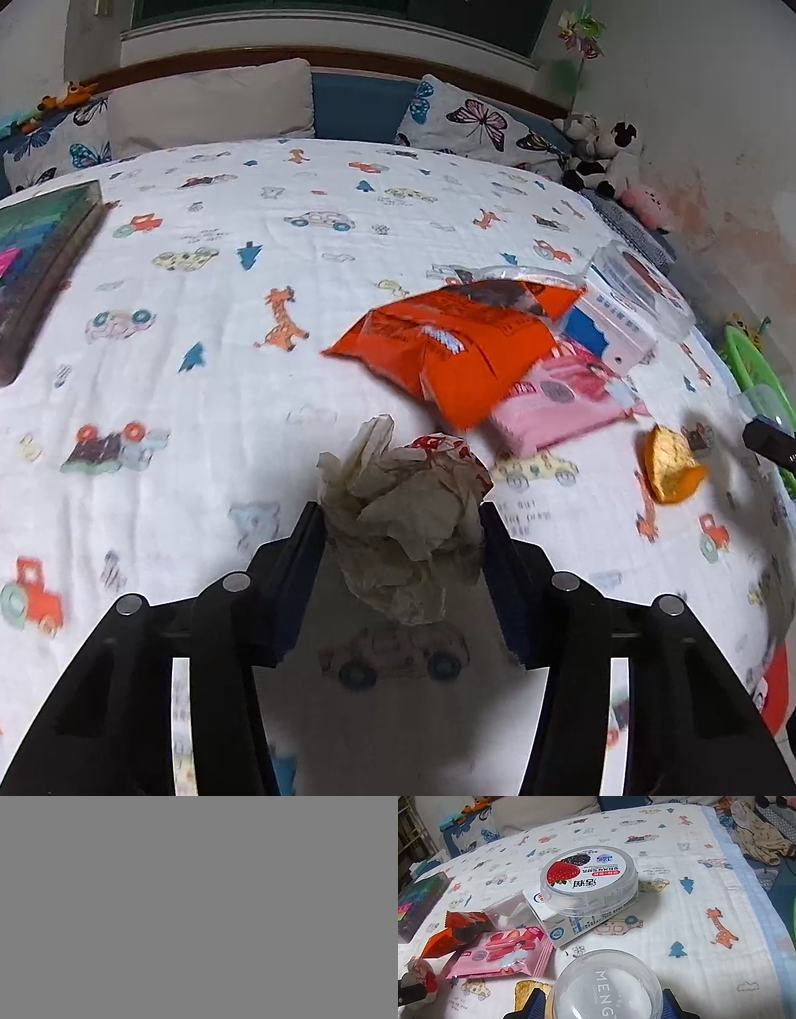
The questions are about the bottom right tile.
I need the width of the yoghurt tub @ (589, 881). Use inches. Roughly is fine.
Answer:
3 inches
